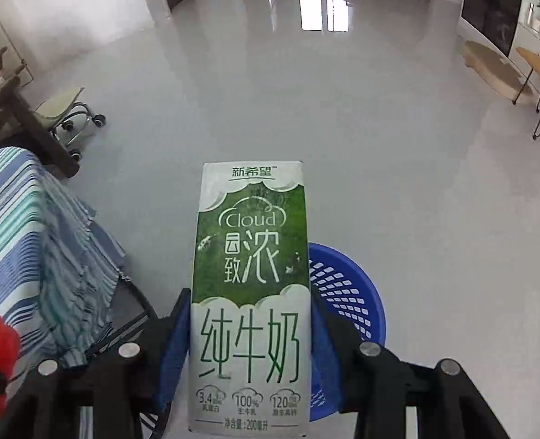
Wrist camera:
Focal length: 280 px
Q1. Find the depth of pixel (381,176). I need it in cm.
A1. 76.8 cm

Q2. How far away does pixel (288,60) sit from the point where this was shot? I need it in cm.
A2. 118.4 cm

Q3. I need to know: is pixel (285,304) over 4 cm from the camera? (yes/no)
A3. yes

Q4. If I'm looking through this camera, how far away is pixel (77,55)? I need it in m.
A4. 1.922 m

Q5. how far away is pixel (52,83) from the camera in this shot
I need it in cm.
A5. 166.6 cm

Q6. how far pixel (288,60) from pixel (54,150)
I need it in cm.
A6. 107.8 cm

